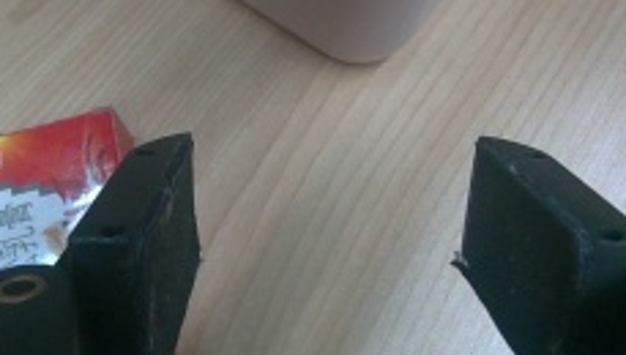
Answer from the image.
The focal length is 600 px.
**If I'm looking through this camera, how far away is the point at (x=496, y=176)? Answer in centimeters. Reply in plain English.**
Relative to the camera, the point at (x=496, y=176) sits at a depth of 9.8cm.

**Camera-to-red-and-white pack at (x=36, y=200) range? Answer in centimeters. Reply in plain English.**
The distance between the lens and the red-and-white pack at (x=36, y=200) is 16.5cm.

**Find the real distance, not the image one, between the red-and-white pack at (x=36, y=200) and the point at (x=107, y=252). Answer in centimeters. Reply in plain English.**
The actual distance between the red-and-white pack at (x=36, y=200) and the point at (x=107, y=252) is close to 10.6cm.

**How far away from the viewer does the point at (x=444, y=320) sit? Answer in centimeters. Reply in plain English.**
The depth at the point at (x=444, y=320) is 18.2cm.

